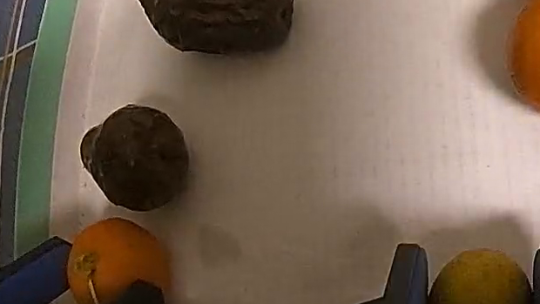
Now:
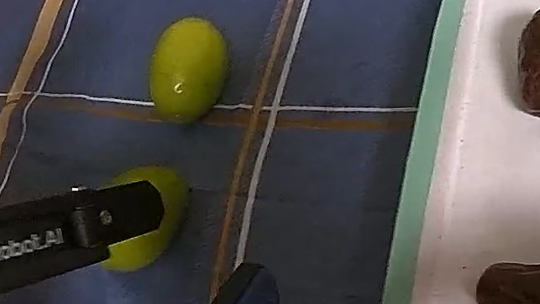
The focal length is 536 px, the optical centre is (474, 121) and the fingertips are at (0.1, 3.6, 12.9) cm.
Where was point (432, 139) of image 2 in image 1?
[61, 39]
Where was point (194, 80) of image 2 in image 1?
out of view
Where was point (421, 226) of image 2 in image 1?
[55, 111]
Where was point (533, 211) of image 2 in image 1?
[136, 74]
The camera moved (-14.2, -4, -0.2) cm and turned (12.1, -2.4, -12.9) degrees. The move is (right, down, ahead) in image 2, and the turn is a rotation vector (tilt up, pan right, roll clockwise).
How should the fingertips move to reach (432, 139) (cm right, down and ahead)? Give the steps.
In image 1: (61, 39)
Lens distortion: too large to triangulate
Estimated depth ≈ 18.7 cm
Right of the camera = (x − centre x) × depth / focal length = (432 − 474) × 18.7 / 536 = -1.5 cm
Down from the camera = (y − centre y) × depth / focal length = (139 − 121) × 18.7 / 536 = 0.6 cm
Offset = (right, down, depth) − fingertips = (-1.5, 0.6, 18.7) − (0.1, 3.6, 12.9) = (-1.6, -3.0, 5.8) cm
If I closed now, would that point be between the fingertips? no
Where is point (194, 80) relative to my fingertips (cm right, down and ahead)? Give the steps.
In image 1: out of view, so can't triangulate
Estimated depth ≈ 21.8 cm
Right of the camera ≈ -12.6 cm
Down from the camera ≈ -1.8 cm
Offset = (right, down, depth) − fingertips = (-12.6, -1.8, 21.8) − (0.1, 3.6, 12.9) = (-12.7, -5.4, 8.9) cm
If I closed now, would that point be between the fingertips? no
